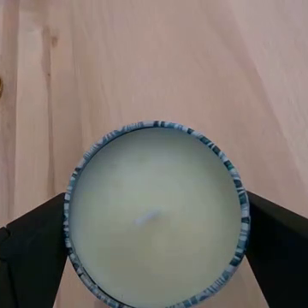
The distance from the fingertips to the candle at [156, 211] is 17 millimeters.
